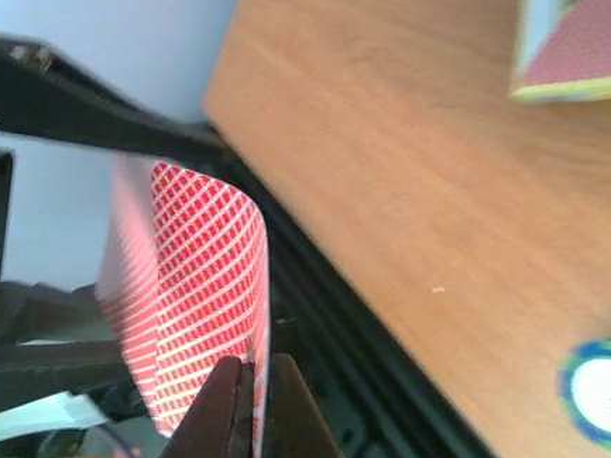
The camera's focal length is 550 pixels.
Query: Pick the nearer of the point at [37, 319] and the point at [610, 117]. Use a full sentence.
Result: Looking at the point at [37, 319] and the point at [610, 117], the camera sits closer to the point at [37, 319].
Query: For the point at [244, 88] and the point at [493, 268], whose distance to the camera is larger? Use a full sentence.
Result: Of the point at [244, 88] and the point at [493, 268], the more remote from the camera is the point at [244, 88].
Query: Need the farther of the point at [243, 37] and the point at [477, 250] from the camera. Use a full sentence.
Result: Between the point at [243, 37] and the point at [477, 250], the more distant from the lens is the point at [243, 37].
